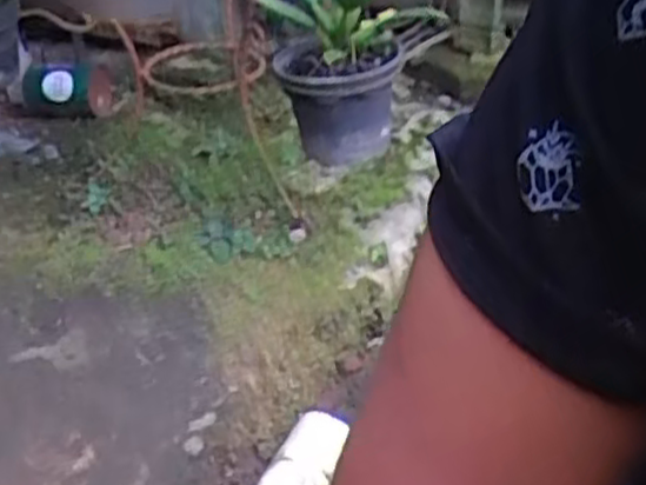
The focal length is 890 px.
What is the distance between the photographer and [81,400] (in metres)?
1.160

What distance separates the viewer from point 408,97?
5.829 feet

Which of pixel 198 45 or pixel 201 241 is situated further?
pixel 198 45

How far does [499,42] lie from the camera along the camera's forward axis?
1.728 m

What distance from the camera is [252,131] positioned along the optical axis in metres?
1.686

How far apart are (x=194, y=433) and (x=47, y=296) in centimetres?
37.5

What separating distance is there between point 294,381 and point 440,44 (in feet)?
2.931

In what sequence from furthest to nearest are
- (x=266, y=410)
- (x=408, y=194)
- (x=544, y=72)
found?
(x=408, y=194)
(x=266, y=410)
(x=544, y=72)

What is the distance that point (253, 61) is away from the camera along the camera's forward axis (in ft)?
4.792

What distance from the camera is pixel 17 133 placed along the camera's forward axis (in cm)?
164.1

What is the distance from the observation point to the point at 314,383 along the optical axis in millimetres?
1221

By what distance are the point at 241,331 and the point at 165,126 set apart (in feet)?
1.892

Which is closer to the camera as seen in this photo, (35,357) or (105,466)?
(105,466)

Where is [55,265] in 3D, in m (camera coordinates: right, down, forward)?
(-0.404, 0.035, 1.357)

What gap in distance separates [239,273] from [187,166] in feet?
1.127

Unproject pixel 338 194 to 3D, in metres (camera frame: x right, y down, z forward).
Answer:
(0.026, -0.082, 1.536)

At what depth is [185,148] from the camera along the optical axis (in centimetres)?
163.3

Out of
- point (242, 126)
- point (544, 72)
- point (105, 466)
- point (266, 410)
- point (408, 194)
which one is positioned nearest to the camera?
point (544, 72)

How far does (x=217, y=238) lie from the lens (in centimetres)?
137.0

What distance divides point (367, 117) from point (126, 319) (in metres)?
0.438

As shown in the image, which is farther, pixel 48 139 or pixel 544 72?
pixel 48 139

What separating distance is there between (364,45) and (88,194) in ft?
1.885

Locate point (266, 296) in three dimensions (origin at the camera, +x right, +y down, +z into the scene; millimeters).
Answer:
(-79, 75, 1256)
